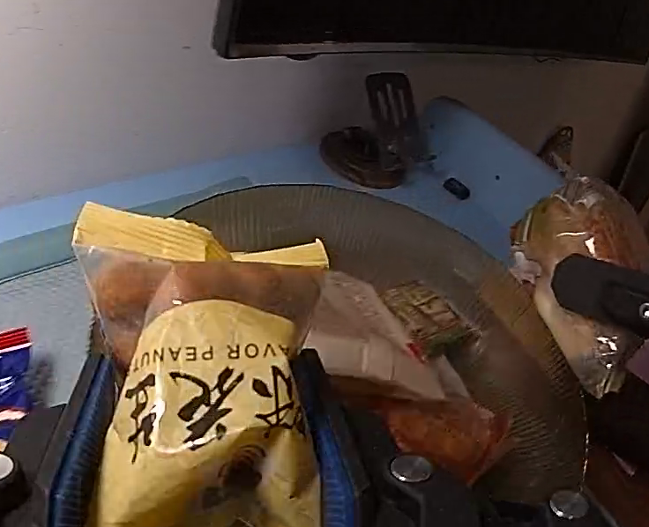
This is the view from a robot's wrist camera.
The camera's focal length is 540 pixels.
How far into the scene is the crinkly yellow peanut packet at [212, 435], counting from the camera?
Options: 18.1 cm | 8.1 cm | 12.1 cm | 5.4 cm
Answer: 8.1 cm
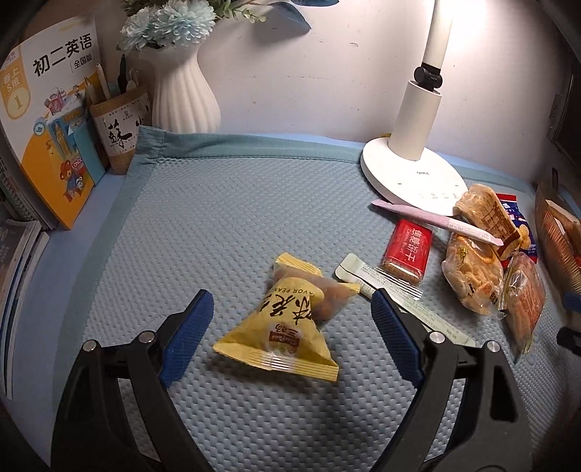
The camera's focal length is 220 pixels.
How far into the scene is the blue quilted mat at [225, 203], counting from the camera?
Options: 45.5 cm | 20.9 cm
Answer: 20.9 cm
